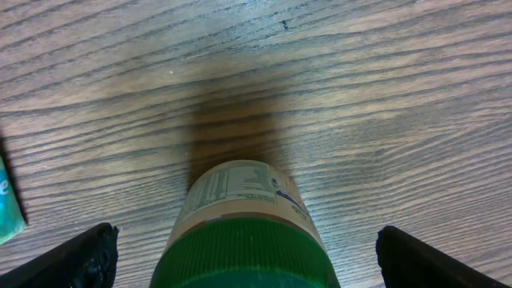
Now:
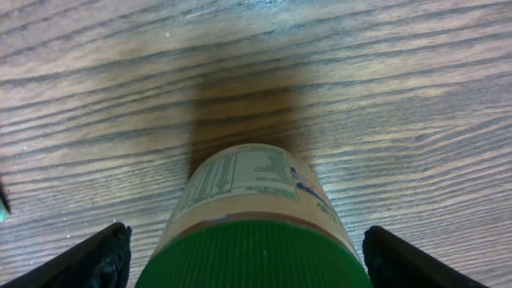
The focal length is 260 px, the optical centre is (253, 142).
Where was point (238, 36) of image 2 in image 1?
[228, 73]
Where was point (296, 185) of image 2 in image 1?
[276, 192]
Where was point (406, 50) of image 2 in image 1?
[363, 83]
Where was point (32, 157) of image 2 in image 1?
[51, 174]
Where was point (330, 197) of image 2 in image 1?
[307, 203]
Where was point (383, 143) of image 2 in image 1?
[349, 157]
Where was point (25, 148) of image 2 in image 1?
[45, 166]
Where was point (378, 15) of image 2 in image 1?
[340, 56]
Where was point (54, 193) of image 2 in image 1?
[68, 205]
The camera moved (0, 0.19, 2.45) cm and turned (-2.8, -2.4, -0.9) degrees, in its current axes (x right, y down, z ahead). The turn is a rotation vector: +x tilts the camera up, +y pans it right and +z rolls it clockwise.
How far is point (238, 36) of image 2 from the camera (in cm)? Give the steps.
Match in image 1: (228, 73)
Lens distortion: small
With the camera's turn undone = (228, 73) rotated by (2.8, 2.4, 0.9) degrees = (240, 59)
Disparity in y = 59 - 36 = 23 px
Pixels from centre = 59 - 142 = -83 px
Depth = (focal length * move down - pixels from centre * move ahead) / disparity = (260 * 0.19 - (-83) * 2.45) / 23 = (49.4 - (-203.35)) / 23 = 252.75 / 23 = 11.0 cm
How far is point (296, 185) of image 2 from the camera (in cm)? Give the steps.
Match in image 1: (276, 192)
Lens distortion: small
With the camera's turn undone = (276, 192) rotated by (2.8, 2.4, 0.9) degrees = (286, 180)
Disparity in x = 286 - 296 = -10 px
Pixels from centre = 286 - 253 = 33 px
Depth = (focal length * move right - pixels from centre * move ahead) / disparity = (260 * 0 - 33 * 2.45) / (-10) = (0 - 80.85) / (-10) = -80.85 / (-10) = 8.1 cm
